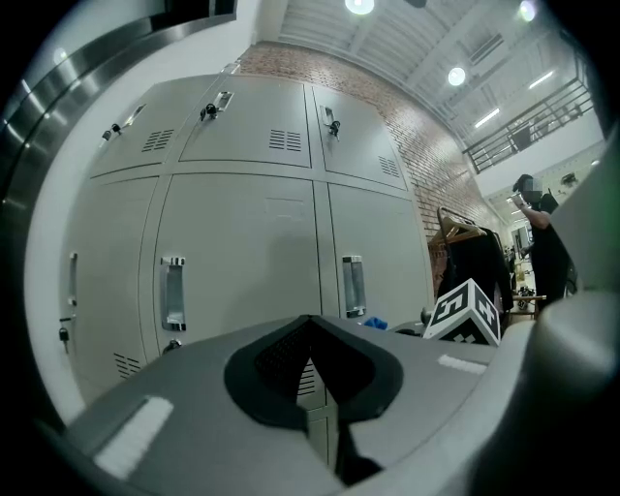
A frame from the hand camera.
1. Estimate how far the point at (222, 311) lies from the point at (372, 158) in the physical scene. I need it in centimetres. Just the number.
47.7
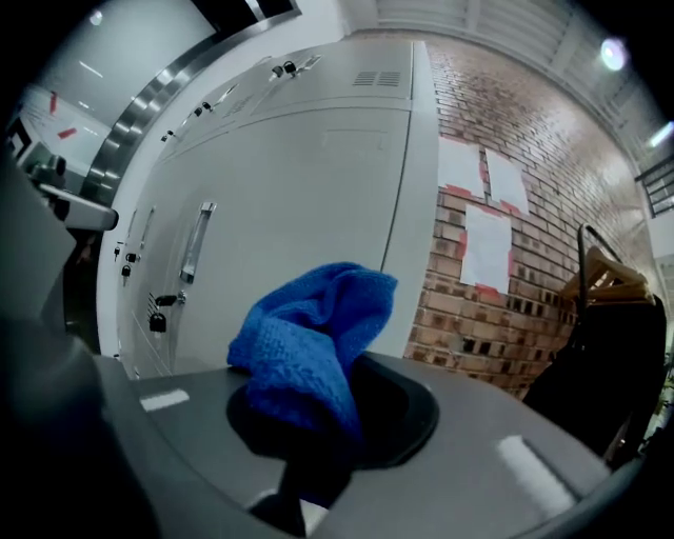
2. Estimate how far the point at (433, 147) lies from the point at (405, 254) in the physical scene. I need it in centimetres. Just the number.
10.9
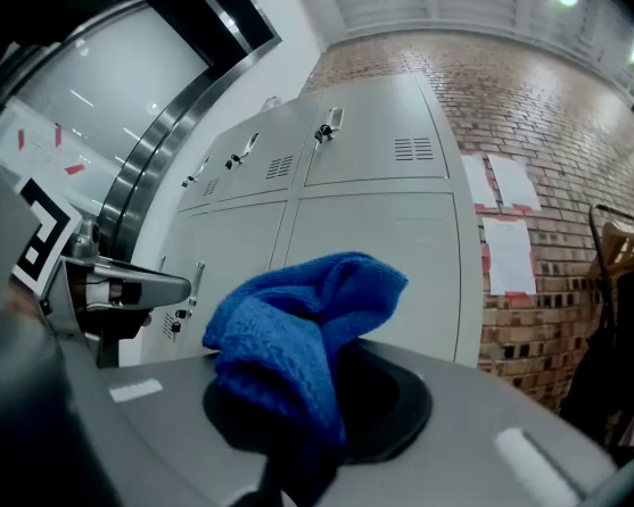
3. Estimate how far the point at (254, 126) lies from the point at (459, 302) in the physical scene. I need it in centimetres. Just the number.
78.5
